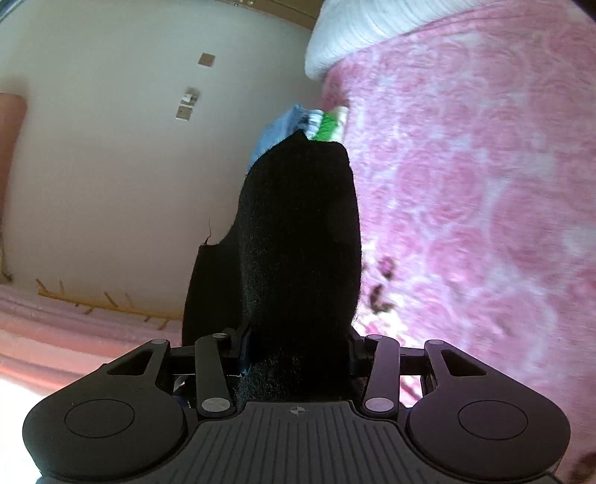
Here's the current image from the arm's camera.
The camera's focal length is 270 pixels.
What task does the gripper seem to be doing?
Handling or folding clothes
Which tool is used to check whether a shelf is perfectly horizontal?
A spirit level
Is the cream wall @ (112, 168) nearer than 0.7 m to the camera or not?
No.
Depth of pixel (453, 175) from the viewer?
0.37 m.
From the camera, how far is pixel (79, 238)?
1.33 m.
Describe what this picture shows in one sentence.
A black gripper holds a piece of black cloth over a bed with a pink floral cover, with a pale wall behind it.
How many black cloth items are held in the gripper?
There is one black cloth item in the gripper.
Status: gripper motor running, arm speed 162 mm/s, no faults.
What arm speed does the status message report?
The reported arm speed is 162 mm/s.
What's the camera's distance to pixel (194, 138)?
1.46 m.
